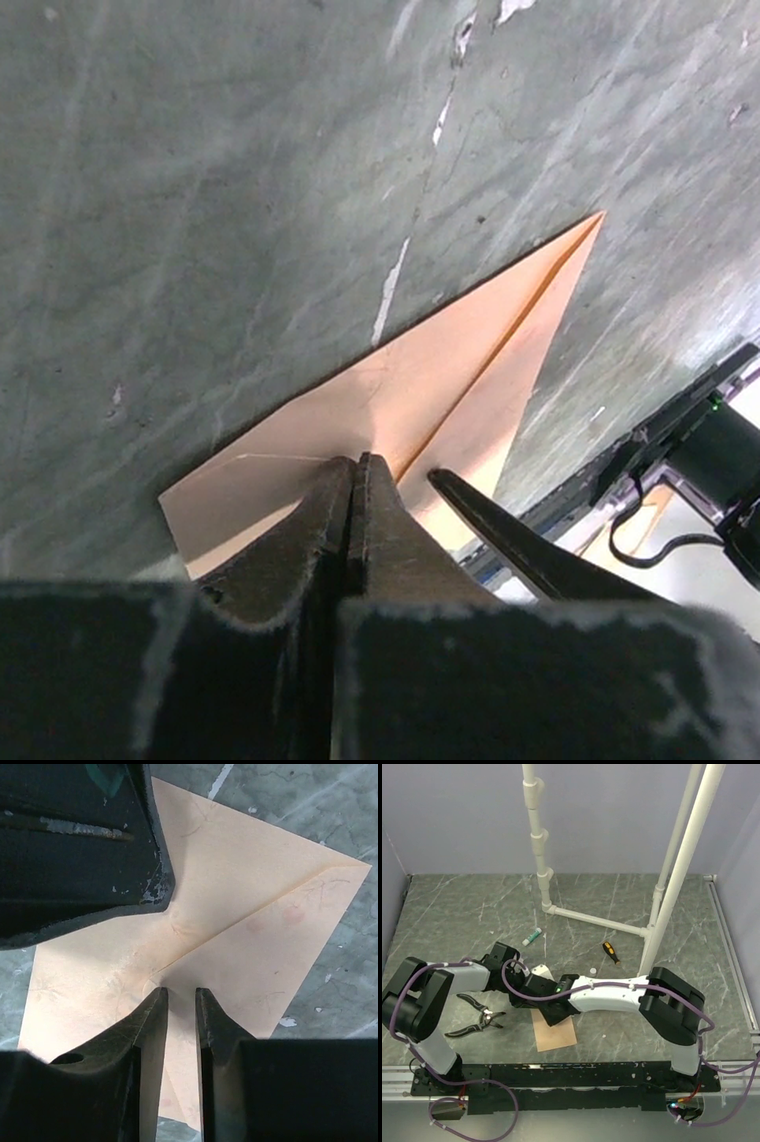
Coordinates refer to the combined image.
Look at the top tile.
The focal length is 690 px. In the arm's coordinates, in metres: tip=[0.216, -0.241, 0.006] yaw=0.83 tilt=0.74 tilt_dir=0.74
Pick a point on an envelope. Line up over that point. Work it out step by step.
Envelope: pixel (412, 382)
Where the gripper would land: (347, 455)
Offset right in the image: about 0.018 m
Offset up in the image: about 0.013 m
Image right, in the arm's axes = (cos(yaw), sin(yaw)) = (cos(0.83), sin(0.83)) = (0.675, 0.738)
Image up, in the arm's axes = (-sin(yaw), cos(yaw)) = (-0.738, 0.675)
Move = offset right * image right + offset up * image up = 0.018 * (0.675, 0.738) + 0.013 * (-0.738, 0.675) = (0.003, 0.022) m
Target = tip + move = (0.216, -0.241) + (0.003, 0.022) = (0.219, -0.219) m
Length of the move = sqrt(0.003^2 + 0.022^2) = 0.022 m
Lined up to begin with (within 0.02 m)? 0.022 >= 0.02, so no
